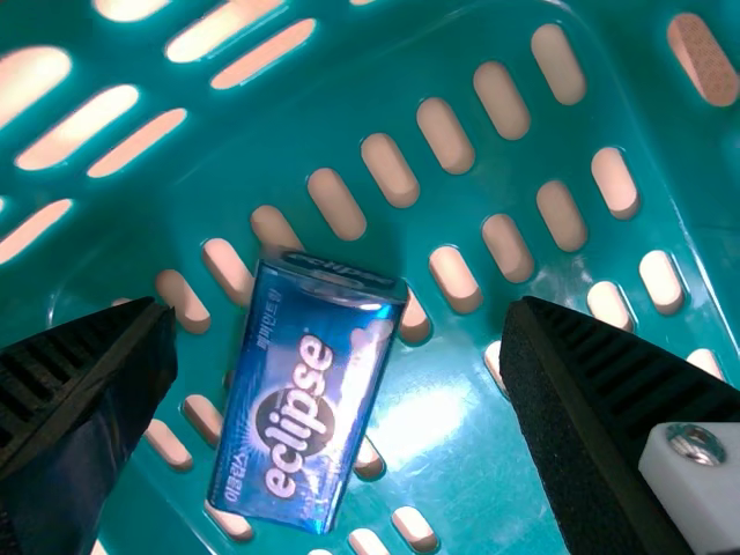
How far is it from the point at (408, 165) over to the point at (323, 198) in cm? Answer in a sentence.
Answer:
The distance from the point at (408, 165) to the point at (323, 198) is 2.6cm.
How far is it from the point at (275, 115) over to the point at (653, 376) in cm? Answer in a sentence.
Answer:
The distance from the point at (275, 115) to the point at (653, 376) is 10.9cm.
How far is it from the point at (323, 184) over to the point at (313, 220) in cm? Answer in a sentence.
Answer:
The distance from the point at (323, 184) to the point at (313, 220) is 1.1cm.
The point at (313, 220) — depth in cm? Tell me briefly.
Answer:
From the lens, the point at (313, 220) is about 13.2cm away.
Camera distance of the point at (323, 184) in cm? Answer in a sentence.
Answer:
Judging by eye, the point at (323, 184) is 13.0cm from the camera.
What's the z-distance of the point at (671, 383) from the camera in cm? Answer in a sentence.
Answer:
The point at (671, 383) has a depth from the camera of 7.9cm.
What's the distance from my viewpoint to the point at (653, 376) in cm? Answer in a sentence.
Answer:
The range from the camera to the point at (653, 376) is 8.2cm.
